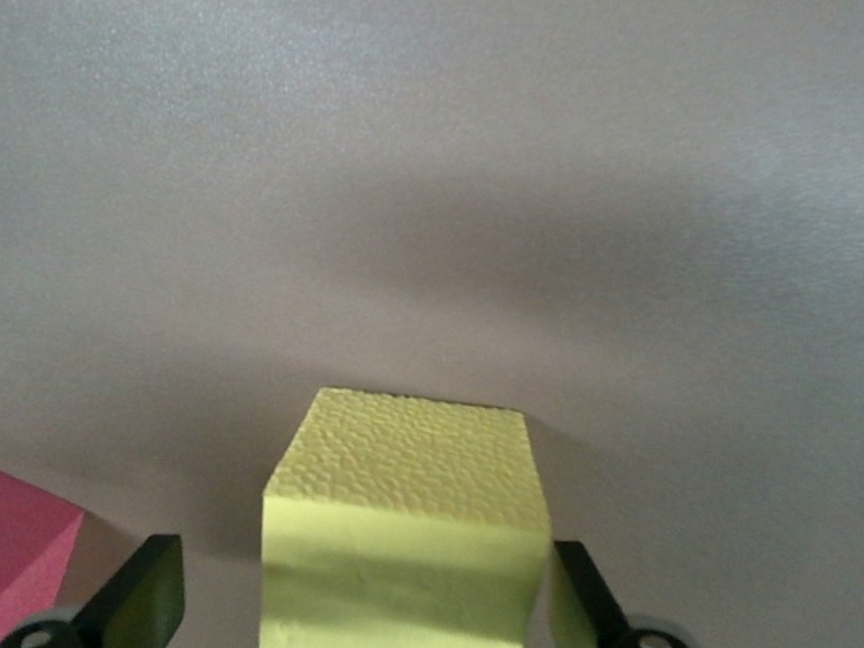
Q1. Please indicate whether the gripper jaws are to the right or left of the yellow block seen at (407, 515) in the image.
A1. Left.

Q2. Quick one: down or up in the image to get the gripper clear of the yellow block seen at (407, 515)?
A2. Down.

